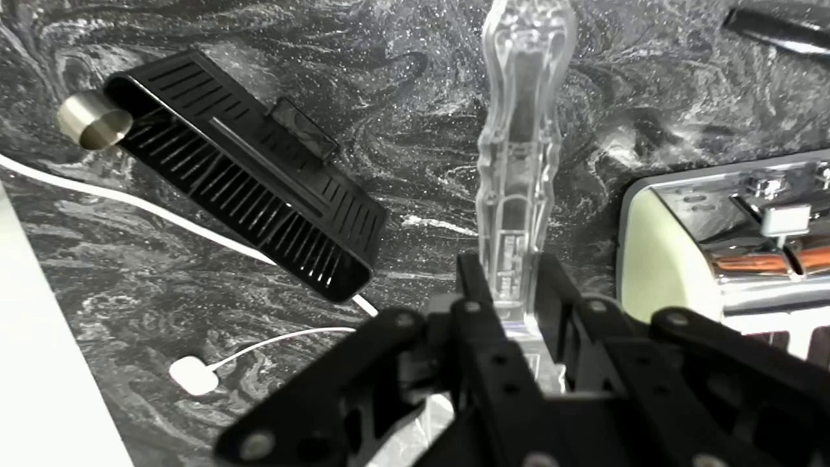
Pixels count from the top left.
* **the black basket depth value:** 370 millimetres.
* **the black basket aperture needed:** 112 millimetres.
